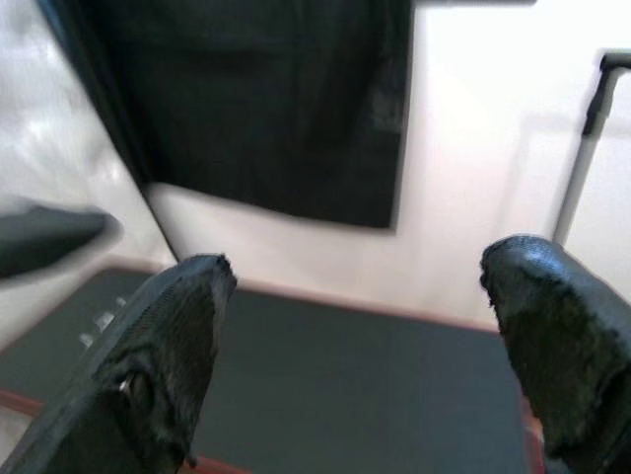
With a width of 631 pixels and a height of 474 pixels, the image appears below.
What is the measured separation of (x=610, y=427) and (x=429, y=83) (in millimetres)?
780

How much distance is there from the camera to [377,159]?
828 mm

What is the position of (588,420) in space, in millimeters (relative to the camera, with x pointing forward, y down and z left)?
(66, 31, -45)

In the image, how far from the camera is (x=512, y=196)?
0.834 meters

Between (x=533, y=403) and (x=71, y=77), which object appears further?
(x=71, y=77)

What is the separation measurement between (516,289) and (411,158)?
787mm

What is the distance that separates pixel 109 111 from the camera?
0.884m

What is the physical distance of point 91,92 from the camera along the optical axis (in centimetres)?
85.0

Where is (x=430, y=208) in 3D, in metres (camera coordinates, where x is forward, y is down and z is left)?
(0.889, -0.050, -0.256)

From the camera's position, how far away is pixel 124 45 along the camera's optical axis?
0.869 meters

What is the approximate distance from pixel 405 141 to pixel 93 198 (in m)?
0.671

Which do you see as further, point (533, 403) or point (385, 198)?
point (385, 198)

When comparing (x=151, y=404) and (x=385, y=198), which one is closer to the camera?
(x=151, y=404)

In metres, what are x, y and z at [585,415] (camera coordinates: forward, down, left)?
(0.067, 0.031, -0.045)

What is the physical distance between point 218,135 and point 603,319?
92.8 centimetres

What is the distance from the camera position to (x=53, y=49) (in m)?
0.776

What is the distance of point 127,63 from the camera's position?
2.922 ft

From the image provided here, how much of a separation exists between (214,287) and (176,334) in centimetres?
1.9

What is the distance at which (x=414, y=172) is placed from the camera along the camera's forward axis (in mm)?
853

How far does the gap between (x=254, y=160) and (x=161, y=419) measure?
0.881 meters

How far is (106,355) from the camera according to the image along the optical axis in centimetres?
6.3
